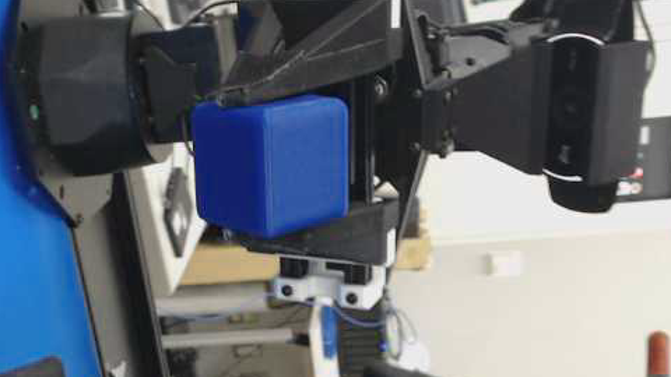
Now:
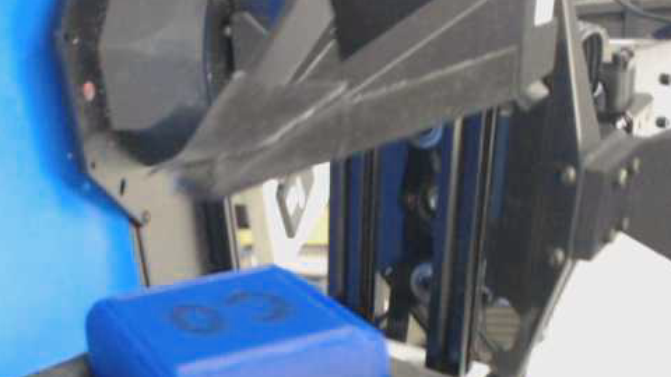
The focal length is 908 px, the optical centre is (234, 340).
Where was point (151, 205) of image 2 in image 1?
[82, 210]
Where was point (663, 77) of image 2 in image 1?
[468, 60]
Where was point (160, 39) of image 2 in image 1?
[89, 69]
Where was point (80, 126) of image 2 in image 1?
[29, 140]
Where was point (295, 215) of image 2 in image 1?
[181, 235]
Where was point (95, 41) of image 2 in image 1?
[36, 72]
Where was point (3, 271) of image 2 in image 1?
out of view
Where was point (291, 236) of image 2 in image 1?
[178, 256]
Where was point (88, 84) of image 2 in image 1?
[33, 106]
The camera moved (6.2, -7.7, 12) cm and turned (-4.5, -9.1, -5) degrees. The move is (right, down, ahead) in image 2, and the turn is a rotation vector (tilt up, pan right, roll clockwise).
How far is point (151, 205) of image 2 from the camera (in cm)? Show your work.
Same point in image 1: (82, 210)
Lens distortion: small
Corrected for the turn = (82, 210) rotated by (4.5, 9.1, 5) degrees = (241, 132)
Disparity in x = 241 - 151 = 90 px
Pixels from centre = 241 - 234 = 7 px
Depth = (focal length * move right - pixels from centre * move ahead) / disparity = (908 * 6.2 - 7 * 12) / 90 = (5629.6 - 84) / 90 = 5545.6 / 90 = 61.6 cm
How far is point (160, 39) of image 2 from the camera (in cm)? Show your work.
Same point in image 1: (89, 69)
Lens distortion: small
Corrected for the turn = (89, 69) rotated by (4.5, 9.1, 5) degrees = (260, -13)
Disparity in x = 260 - 160 = 100 px
Pixels from centre = 260 - 234 = 26 px
Depth = (focal length * move right - pixels from centre * move ahead) / disparity = (908 * 6.2 - 26 * 12) / 100 = (5629.6 - 312) / 100 = 5317.6 / 100 = 53.2 cm
